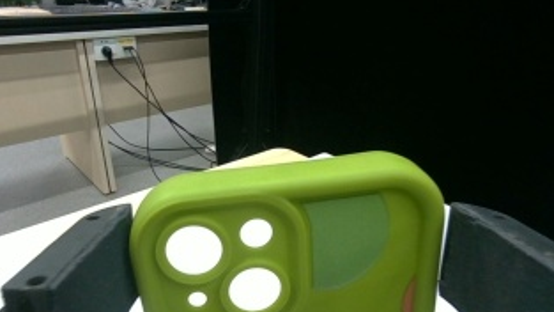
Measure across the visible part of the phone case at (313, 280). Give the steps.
Actual size ≈ 7.2 cm
Endpoints: (137, 280), (436, 280)
Apparent size = 436 - 137 = 299 px
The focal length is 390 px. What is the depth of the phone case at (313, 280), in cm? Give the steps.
Depth = focal length * actual size / apparent size = 390 * 7.2 / 299 = 9.4 cm
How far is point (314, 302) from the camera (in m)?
0.09
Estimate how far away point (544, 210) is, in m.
0.88
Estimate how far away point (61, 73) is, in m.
1.45
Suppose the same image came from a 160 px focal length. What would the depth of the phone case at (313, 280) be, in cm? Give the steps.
Depth = focal length * actual size / apparent size = 160 * 7.2 / 299 = 3.9 cm
